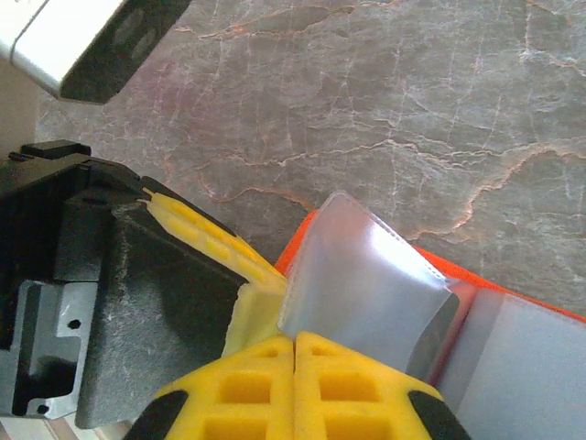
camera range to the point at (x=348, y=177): 15.4 cm
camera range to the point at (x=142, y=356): 9.0 cm
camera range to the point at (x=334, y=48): 17.7 cm
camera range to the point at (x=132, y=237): 8.3 cm
